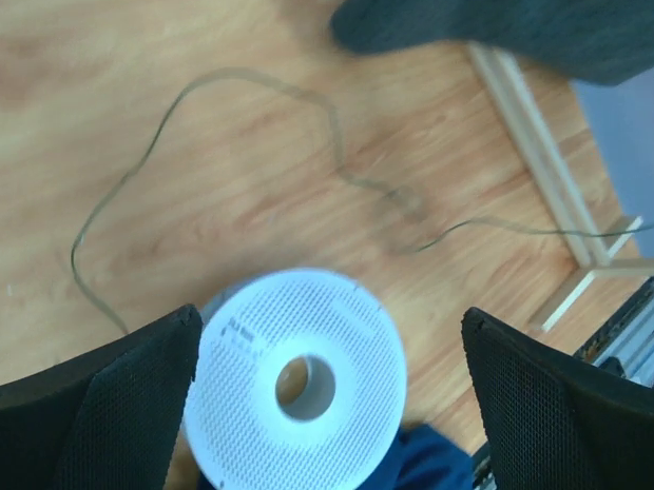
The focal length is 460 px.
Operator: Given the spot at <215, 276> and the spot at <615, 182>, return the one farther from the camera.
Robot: spot at <615, 182>
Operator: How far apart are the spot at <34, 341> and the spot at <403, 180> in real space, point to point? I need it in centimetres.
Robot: 38.8
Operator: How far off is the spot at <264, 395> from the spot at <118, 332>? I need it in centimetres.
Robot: 13.4
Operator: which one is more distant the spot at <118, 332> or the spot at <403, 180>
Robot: spot at <403, 180>
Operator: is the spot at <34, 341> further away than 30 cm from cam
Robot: Yes
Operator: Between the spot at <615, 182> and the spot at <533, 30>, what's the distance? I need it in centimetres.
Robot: 38.5
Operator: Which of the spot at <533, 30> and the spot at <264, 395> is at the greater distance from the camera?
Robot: spot at <533, 30>
